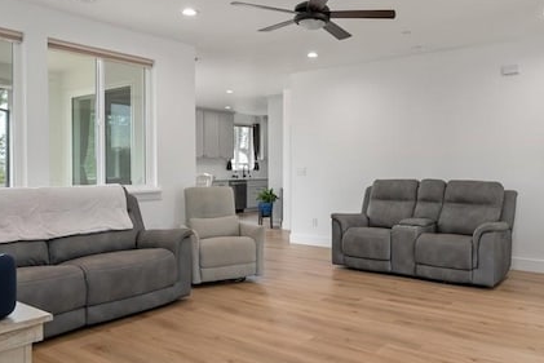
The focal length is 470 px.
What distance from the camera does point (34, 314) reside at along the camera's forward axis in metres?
1.48

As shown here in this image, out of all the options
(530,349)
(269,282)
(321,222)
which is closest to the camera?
(530,349)

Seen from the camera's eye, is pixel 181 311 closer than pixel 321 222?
Yes

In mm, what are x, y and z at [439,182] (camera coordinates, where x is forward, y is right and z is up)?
(5554, 2026, -16)

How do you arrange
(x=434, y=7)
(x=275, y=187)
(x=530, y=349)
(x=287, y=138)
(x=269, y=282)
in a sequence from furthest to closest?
1. (x=275, y=187)
2. (x=287, y=138)
3. (x=269, y=282)
4. (x=434, y=7)
5. (x=530, y=349)

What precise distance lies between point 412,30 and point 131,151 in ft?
11.0

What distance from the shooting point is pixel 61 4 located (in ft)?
14.3

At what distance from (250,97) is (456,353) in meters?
7.59

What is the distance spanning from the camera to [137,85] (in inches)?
213

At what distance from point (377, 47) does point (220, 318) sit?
3647mm

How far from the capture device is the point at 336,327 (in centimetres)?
365

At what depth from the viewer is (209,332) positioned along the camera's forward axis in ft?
11.9

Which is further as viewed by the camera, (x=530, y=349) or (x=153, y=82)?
(x=153, y=82)

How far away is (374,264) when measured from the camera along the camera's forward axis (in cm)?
531

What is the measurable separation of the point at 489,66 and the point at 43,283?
198 inches

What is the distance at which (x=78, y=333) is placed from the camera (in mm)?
3723

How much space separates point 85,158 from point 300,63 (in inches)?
125

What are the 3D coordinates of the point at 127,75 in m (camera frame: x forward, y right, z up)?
(5.35, -1.58, 1.17)

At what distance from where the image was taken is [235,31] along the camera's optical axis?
502cm

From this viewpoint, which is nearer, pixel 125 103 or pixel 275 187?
pixel 125 103

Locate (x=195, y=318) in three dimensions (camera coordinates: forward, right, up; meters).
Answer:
(3.98, -0.60, -1.10)

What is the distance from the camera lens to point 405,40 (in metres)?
5.30

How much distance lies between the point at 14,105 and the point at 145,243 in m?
1.66
